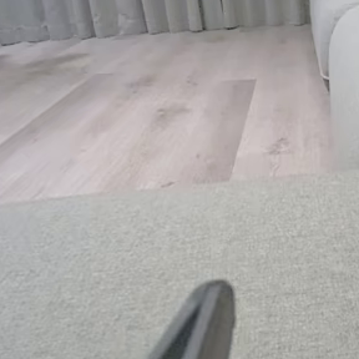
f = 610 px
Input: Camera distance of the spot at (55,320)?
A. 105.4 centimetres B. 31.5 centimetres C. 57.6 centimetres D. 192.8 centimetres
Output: B
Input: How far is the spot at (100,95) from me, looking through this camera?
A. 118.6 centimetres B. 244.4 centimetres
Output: B
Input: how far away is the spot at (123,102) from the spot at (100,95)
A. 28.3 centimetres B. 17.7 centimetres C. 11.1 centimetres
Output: B
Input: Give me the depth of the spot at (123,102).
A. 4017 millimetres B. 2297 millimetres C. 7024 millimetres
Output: B
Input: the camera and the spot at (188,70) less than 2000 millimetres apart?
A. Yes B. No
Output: B
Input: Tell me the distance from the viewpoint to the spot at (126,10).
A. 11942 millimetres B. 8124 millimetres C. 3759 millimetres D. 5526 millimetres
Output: C
